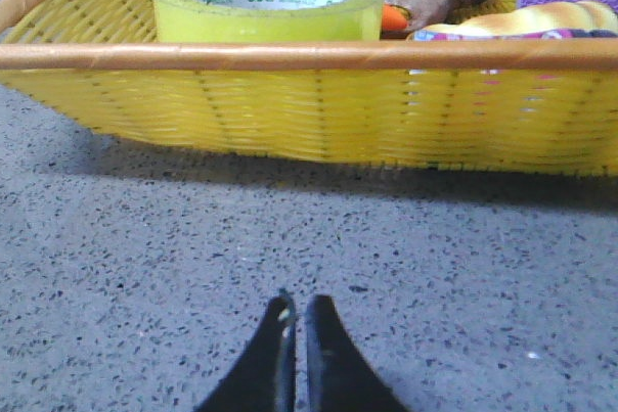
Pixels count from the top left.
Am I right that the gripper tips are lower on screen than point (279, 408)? No.
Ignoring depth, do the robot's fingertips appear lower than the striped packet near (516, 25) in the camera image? Yes.
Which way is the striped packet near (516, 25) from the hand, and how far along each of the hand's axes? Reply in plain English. Roughly 10.7 centimetres to the right, 6.3 centimetres up and 15.5 centimetres forward.
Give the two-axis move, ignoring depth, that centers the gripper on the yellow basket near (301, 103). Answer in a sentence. Go 0.3 centimetres to the right and 3.8 centimetres up.
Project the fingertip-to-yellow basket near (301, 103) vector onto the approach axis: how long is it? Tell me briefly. 8.8 centimetres from the fingertips.
